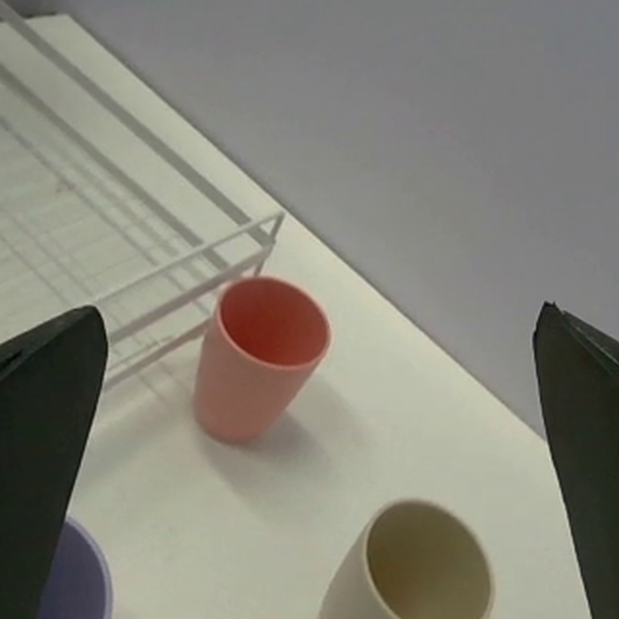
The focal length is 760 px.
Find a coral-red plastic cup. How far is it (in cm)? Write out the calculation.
Position in the image: (270, 334)
Edge pixels: (216, 438), (292, 286)
Size in pixels = sqrt((292 - 216)^2 + (438 - 286)^2) = 170 px
True size ≈ 11.8 cm
Distance = focal length * true size / size in pixels = 760 * 11.8 / 170 = 52.8 cm
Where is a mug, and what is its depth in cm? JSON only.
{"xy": [411, 591], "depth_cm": 45.3}
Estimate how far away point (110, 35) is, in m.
0.832
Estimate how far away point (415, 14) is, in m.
0.597
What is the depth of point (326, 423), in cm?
58.1
